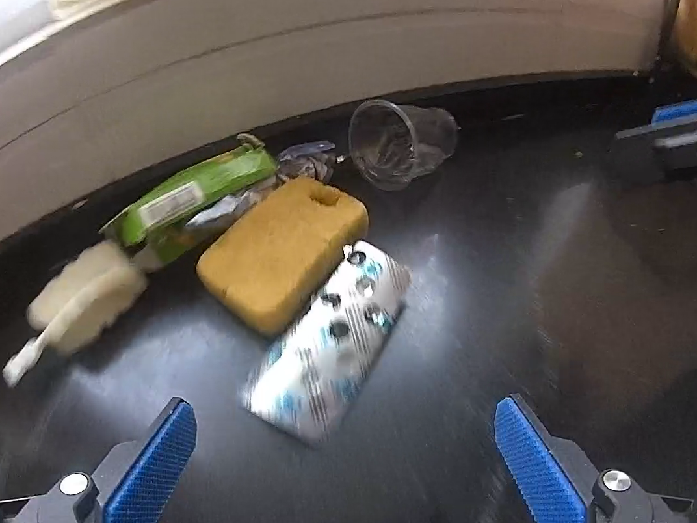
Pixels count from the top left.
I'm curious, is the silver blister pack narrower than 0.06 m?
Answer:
Yes
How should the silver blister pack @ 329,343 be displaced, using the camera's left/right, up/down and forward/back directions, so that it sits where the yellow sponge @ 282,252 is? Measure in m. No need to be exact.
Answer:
0.03 m to the left, 0.05 m up, 0.02 m forward
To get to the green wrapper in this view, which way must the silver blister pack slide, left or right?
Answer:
Left
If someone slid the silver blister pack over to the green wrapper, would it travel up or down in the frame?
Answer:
Up
